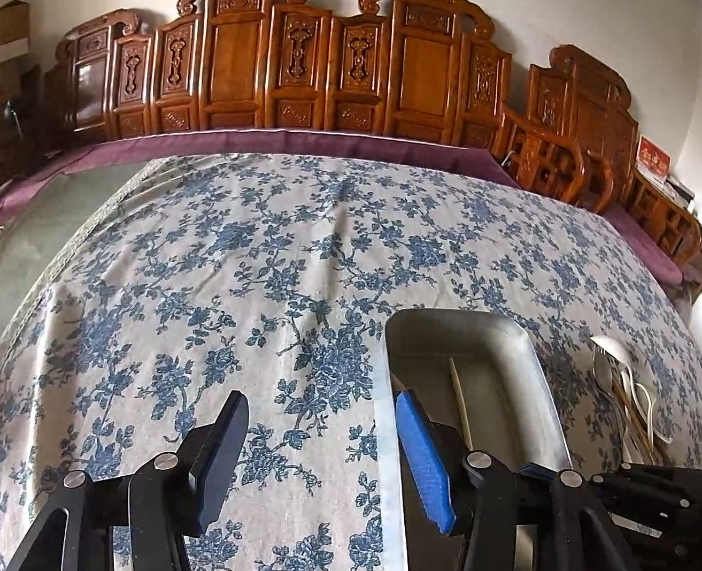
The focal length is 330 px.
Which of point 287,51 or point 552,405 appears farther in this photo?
point 287,51

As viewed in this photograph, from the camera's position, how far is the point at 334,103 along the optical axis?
1079mm

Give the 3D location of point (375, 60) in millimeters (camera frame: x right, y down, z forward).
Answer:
(107, -829, 1002)

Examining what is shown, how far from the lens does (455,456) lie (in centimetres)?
8.2

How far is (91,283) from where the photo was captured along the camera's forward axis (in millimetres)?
284

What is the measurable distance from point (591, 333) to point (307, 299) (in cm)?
34.6

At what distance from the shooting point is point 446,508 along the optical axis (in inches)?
2.64

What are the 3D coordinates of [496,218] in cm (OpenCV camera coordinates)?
(23.9, -11.2, 49.6)

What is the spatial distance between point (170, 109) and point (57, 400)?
4.143 feet

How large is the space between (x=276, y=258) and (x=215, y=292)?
79mm

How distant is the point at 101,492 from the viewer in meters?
0.056

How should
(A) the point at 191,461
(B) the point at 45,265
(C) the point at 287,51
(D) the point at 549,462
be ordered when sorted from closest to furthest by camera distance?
1. (A) the point at 191,461
2. (D) the point at 549,462
3. (B) the point at 45,265
4. (C) the point at 287,51

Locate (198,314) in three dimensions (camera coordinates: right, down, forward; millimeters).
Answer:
(-139, 25, 276)

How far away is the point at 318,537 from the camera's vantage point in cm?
15.7

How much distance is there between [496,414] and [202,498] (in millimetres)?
240

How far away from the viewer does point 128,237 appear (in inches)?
13.97

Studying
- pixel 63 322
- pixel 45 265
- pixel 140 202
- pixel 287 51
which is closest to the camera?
pixel 63 322

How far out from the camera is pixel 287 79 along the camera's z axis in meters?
1.026

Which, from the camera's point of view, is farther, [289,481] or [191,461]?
[289,481]

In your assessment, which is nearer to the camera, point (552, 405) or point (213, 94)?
point (552, 405)

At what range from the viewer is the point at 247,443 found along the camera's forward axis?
198mm

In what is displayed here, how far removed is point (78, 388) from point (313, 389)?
0.676 ft

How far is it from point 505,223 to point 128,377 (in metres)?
0.541
